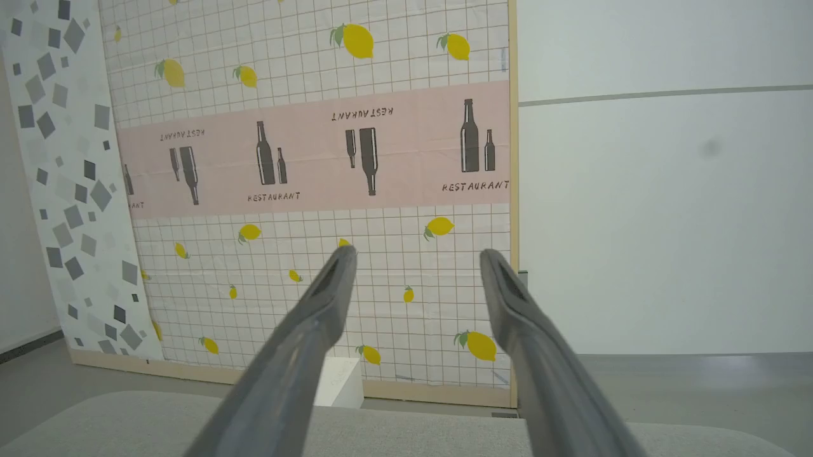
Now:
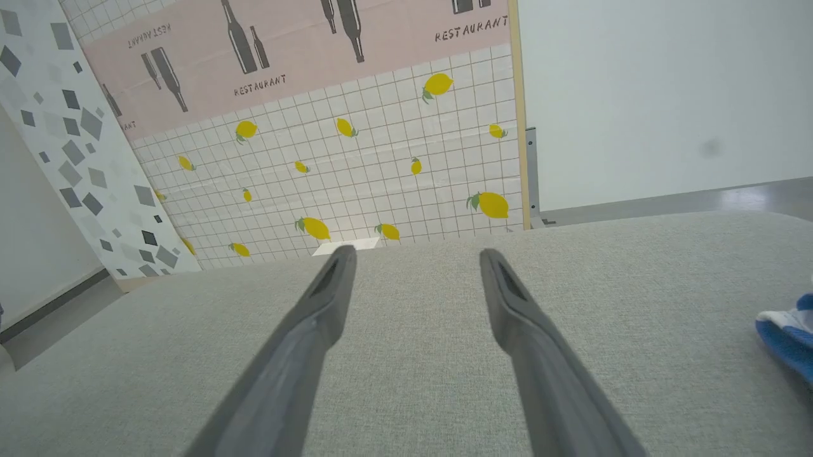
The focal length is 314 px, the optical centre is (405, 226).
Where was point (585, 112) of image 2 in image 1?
[575, 266]
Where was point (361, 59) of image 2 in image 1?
[372, 193]
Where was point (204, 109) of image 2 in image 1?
[215, 206]
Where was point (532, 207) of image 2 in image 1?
hidden
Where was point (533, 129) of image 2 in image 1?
[526, 273]
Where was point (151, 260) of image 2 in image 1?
[113, 337]
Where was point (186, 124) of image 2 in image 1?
[193, 216]
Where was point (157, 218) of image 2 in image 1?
[135, 297]
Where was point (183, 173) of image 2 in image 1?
[176, 259]
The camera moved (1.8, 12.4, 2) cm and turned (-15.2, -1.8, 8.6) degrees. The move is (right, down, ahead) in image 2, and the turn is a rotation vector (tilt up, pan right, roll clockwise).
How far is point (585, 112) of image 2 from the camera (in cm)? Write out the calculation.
In image 1: (575, 266)
Lens distortion: small
With the camera's turn undone = (575, 266) rotated by (15.2, 1.8, -8.6) degrees = (588, 155)
Disparity in y = 155 - 112 = 43 px
Pixels from centre = 155 - 226 = -71 px
Depth = (focal length × move down - pixels from centre × move ahead) / disparity = (314 × 12.4 - (-71) × 2) / 43 = (3893.6 - (-142)) / 43 = 4035.6 / 43 = 93.9 cm
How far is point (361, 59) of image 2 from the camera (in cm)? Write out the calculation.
In image 1: (372, 193)
Lens distortion: small
With the camera's turn undone = (372, 193) rotated by (15.2, 1.8, -8.6) degrees = (369, 110)
Disparity in y = 110 - 59 = 51 px
Pixels from centre = 110 - 226 = -116 px
Depth = (focal length × move down - pixels from centre × move ahead) / disparity = (314 × 12.4 - (-116) × 2) / 51 = (3893.6 - (-232)) / 51 = 4125.6 / 51 = 80.9 cm
